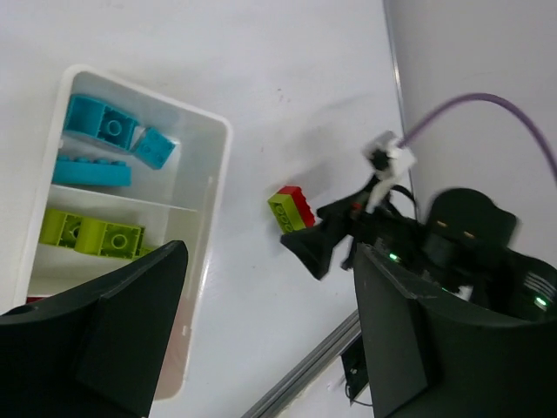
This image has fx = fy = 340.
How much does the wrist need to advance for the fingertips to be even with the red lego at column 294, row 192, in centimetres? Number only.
23.7
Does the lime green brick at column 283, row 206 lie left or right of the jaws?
right
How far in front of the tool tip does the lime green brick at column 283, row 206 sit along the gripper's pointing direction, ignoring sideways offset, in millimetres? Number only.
215
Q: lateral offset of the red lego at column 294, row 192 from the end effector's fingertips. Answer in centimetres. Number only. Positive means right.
2.6
